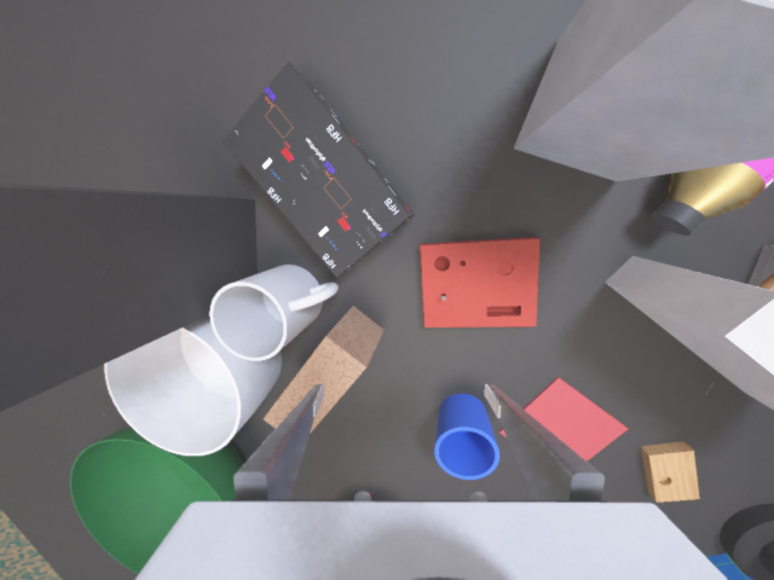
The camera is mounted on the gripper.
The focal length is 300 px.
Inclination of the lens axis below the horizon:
72 deg
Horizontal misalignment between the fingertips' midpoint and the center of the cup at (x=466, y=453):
5.5in
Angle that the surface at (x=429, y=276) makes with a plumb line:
89 deg
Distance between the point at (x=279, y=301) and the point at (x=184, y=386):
9.1in
